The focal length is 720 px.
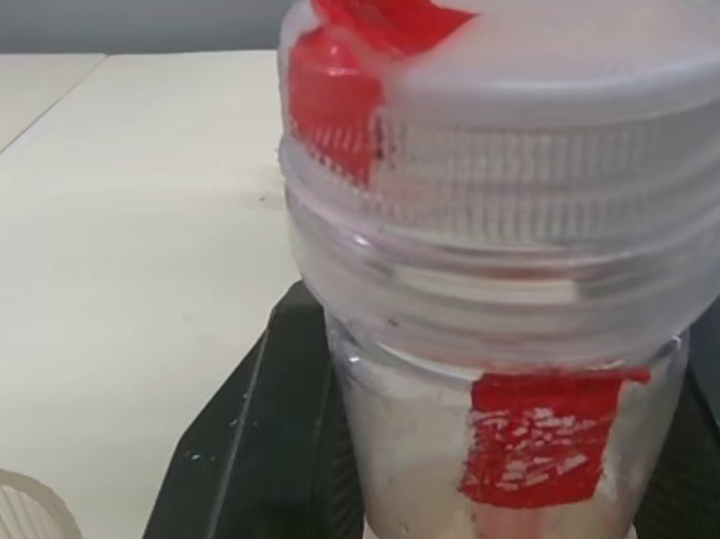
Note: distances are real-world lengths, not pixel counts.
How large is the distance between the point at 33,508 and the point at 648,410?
0.135 meters

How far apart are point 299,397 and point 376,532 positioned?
0.019 m

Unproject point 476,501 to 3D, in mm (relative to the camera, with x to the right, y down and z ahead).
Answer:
(10, 20, 62)

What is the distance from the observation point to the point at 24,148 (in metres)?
0.491

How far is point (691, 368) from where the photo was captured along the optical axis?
0.200 feet

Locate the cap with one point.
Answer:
[516,75]

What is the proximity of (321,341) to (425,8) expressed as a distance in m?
0.031

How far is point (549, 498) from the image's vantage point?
0.061 metres

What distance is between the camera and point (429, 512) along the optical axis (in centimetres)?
6.6

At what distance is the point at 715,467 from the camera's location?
5.6 centimetres

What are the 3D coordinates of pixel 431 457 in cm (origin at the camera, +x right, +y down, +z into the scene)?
(0.6, 1.6, 6.2)

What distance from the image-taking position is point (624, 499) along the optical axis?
6.5 cm

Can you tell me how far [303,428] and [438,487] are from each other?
0.043 ft

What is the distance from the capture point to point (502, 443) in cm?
5.8

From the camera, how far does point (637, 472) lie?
6.4 cm
